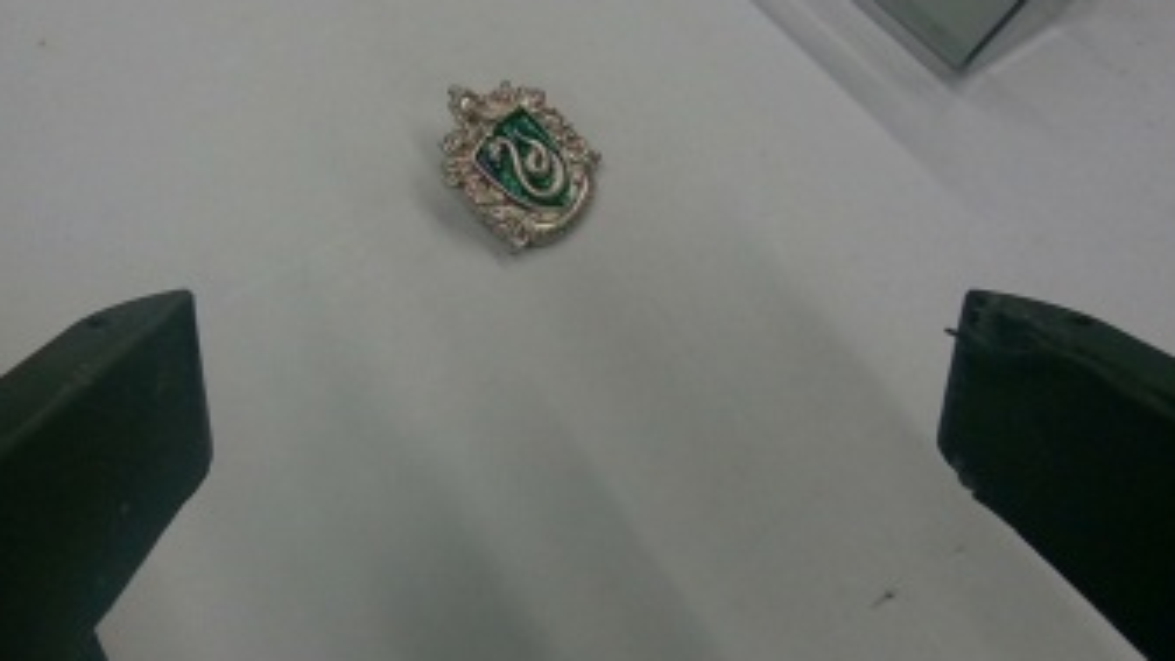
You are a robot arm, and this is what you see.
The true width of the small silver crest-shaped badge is 39 millimetres.
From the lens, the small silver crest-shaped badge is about 167 millimetres away.
